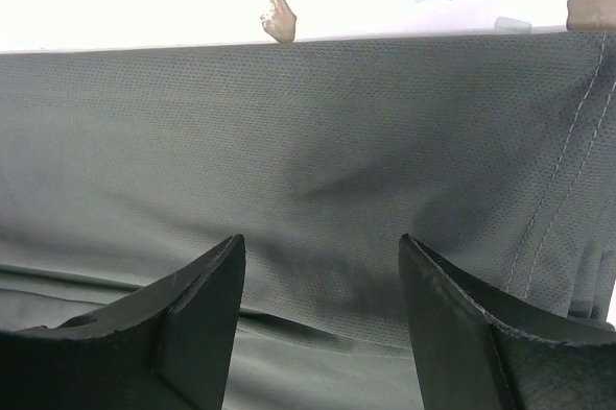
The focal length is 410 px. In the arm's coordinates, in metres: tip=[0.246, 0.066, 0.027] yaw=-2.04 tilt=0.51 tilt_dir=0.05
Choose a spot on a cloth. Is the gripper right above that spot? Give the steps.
Cloth: pixel (327, 128)
Going straight down, the gripper lands at: (334, 221)
Offset right in the picture ≈ -0.003 m
Offset up in the picture ≈ 0.039 m
Picture right, in the arm's axes = (cos(yaw), sin(yaw)) = (cos(-2.04), sin(-2.04)) = (-0.452, -0.892)
Picture up, in the arm's axes = (-sin(yaw), cos(yaw)) = (0.892, -0.452)
Move = offset right × picture right + offset up × picture up = -0.003 × (-0.452, -0.892) + 0.039 × (0.892, -0.452) = (0.036, -0.015) m
Goal = tip + move = (0.246, 0.066) + (0.036, -0.015) = (0.282, 0.051) m
Length of the move = √(0.036² + (-0.015)²) = 0.039 m
Lined up (within 0.02 m)? 0.039 ≥ 0.02, so no
